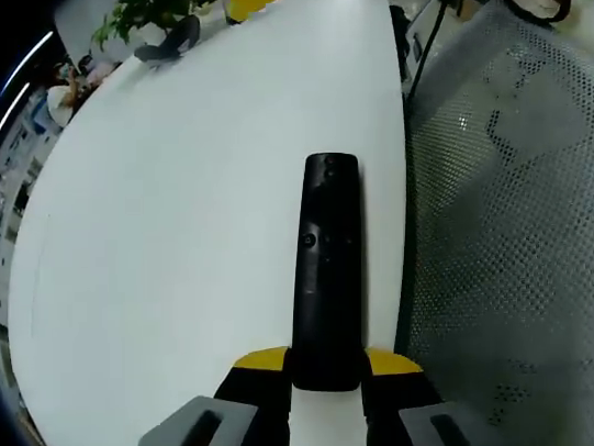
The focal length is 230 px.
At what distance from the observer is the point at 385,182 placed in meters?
0.16

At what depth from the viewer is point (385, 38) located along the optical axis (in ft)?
0.88

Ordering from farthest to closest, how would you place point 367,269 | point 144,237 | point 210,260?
point 144,237, point 210,260, point 367,269

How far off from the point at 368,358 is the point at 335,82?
0.25 metres

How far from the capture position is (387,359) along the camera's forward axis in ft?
0.26

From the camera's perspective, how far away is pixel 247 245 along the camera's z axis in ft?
0.51

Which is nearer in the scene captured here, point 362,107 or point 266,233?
point 266,233

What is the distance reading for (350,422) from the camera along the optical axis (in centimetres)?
9.8

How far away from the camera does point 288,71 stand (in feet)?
0.79

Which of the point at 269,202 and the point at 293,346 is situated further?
the point at 269,202

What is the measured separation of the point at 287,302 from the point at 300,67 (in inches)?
10.39

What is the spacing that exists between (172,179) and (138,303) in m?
0.12

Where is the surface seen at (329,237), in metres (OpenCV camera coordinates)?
(0.018, 0.008, 0.125)

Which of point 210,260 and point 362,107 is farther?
point 362,107

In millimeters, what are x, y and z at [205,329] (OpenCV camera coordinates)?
(-63, 69, 136)

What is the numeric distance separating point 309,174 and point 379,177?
0.176ft

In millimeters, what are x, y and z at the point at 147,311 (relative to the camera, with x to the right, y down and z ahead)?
(-122, 67, 148)

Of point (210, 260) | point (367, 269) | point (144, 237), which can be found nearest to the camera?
point (367, 269)

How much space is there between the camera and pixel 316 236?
12.6 cm

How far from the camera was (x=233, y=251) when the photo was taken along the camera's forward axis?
15.5cm

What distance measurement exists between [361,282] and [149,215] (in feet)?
0.62

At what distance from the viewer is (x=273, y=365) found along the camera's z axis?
0.262 ft

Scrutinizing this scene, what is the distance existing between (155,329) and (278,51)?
369mm
